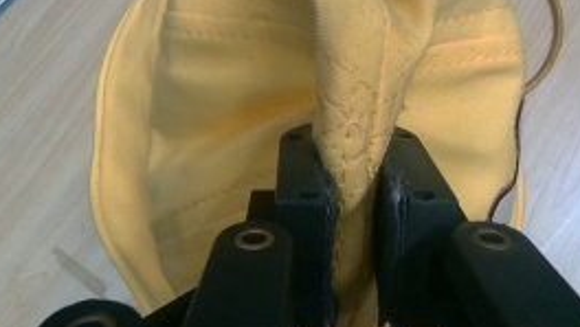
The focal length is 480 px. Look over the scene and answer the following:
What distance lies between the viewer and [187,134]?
145mm

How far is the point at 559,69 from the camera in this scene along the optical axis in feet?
1.191

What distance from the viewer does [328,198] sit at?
0.082 meters

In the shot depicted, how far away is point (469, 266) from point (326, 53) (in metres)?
0.044

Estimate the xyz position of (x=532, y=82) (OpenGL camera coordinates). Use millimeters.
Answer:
(187, 63, -360)

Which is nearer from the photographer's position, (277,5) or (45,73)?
(277,5)

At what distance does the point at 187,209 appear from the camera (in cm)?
13.7

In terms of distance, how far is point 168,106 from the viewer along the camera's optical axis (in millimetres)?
142

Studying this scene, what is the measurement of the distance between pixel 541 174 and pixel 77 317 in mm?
354

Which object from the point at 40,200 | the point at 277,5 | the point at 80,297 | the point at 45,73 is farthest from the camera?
the point at 45,73

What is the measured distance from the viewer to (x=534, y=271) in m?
0.065

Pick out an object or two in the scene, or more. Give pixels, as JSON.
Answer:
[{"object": "yellow hat", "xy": [319, 51]}]

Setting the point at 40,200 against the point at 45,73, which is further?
the point at 45,73

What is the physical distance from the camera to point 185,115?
14.0 cm

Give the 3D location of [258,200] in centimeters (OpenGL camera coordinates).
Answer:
(-0.6, -0.7, -9.3)

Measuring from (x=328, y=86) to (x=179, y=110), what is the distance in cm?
6.6

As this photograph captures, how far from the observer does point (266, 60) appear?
0.411 feet

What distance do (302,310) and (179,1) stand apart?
87mm
